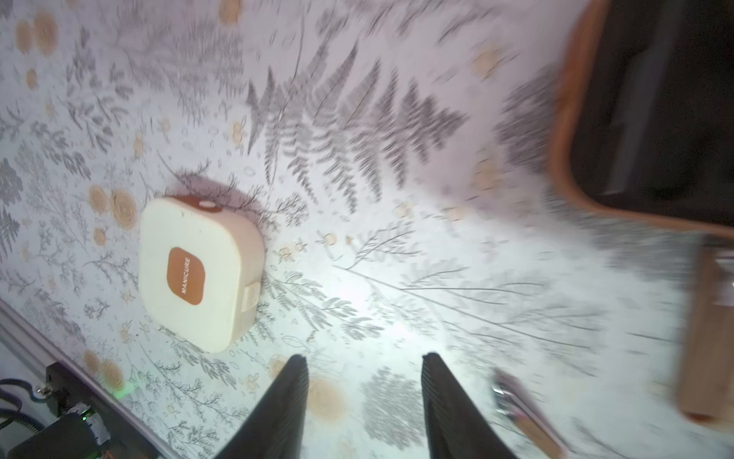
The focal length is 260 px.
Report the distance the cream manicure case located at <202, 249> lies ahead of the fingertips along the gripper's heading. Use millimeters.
Approx. 108 mm.

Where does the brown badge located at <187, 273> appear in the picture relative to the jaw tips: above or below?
Above.

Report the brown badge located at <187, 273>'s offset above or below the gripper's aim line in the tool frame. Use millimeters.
Down: 38 mm.

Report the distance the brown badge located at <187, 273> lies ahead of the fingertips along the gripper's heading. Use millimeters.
Approx. 108 mm.

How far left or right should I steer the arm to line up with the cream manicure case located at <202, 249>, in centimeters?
Left: 12.6 cm.

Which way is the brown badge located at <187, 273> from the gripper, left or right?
Left.

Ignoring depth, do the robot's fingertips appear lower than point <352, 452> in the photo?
No.

